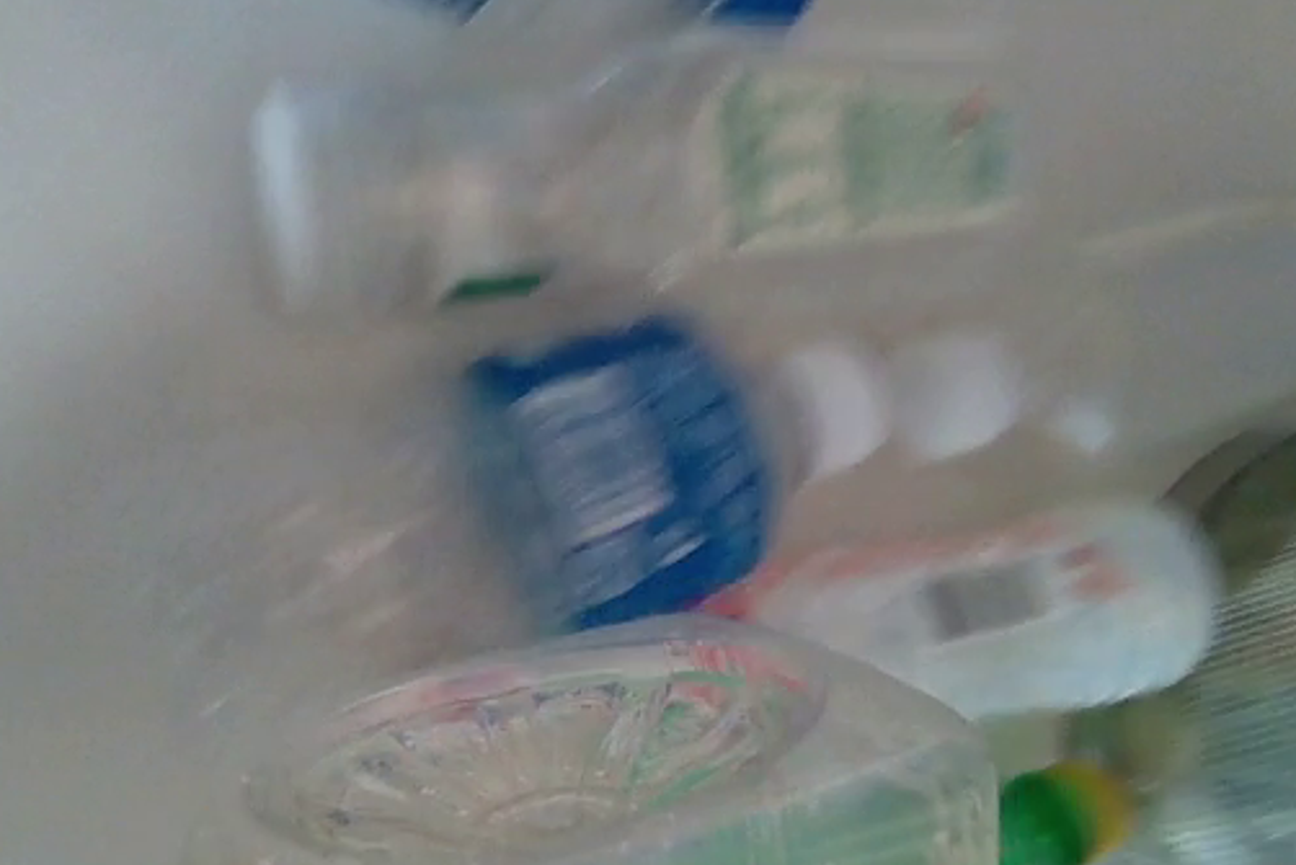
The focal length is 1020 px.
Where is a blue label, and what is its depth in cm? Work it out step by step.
Pixel: (626, 478)
Edges: (592, 335), (654, 612)
Size in the image = √((654 − 592)² + (612 − 335)²) = 284 px
Physical size ≈ 5.6 cm
Depth = focal length × physical size / size in the image = 1020 × 5.6 / 284 = 20.1 cm
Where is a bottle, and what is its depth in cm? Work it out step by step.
Pixel: (1072, 608)
Edges: (953, 540), (983, 716)
Size in the image = √((983 − 953)² + (716 − 540)²) = 179 px
Physical size ≈ 4.4 cm
Depth = focal length × physical size / size in the image = 1020 × 4.4 / 179 = 25.1 cm
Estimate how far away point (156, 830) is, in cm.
21.9
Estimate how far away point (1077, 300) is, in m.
0.31
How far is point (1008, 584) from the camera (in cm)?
25.1
